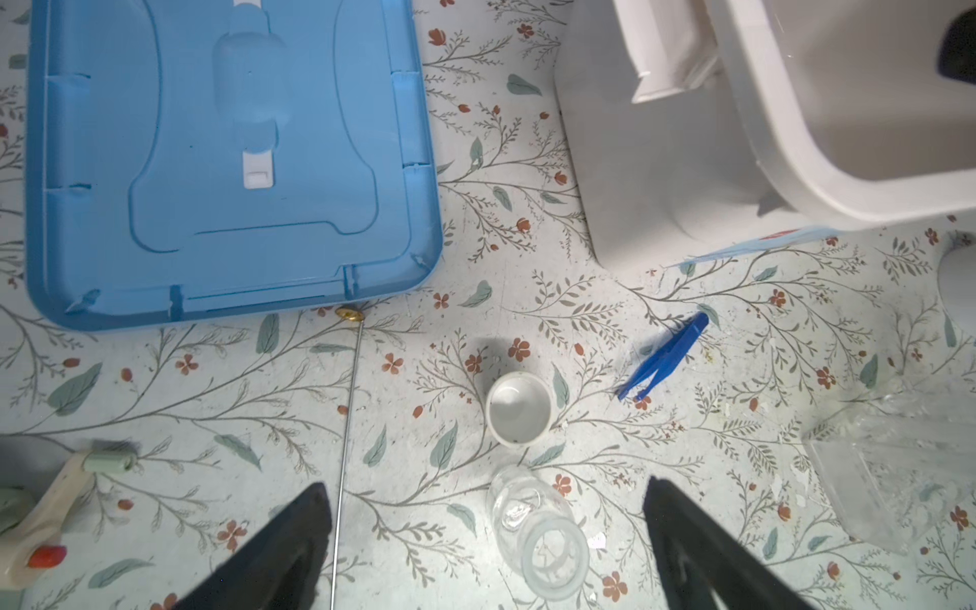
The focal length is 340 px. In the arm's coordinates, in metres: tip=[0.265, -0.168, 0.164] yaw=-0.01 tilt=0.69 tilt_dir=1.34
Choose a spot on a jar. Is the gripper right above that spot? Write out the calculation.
Jar: pixel (539, 527)
Going straight down, the gripper lands at: (447, 430)
Error right in the picture ≈ 0.040 m
Error up in the picture ≈ -0.036 m
Picture right, in the arm's axes = (cos(yaw), sin(yaw)) = (cos(-0.01), sin(-0.01)) = (1.000, -0.010)
Picture up, in the arm's axes = (-sin(yaw), cos(yaw)) = (0.010, 1.000)
Move = error right × picture right + error up × picture up = 0.040 × (1.000, -0.010) + (-0.036) × (0.010, 1.000) = (0.040, -0.036) m
New position = tip + move = (0.265, -0.168) + (0.040, -0.036) = (0.305, -0.204) m
Length of the move = √(0.040² + (-0.036)²) = 0.054 m
Lined up (within 0.02 m)? 0.054 ≥ 0.02, so no
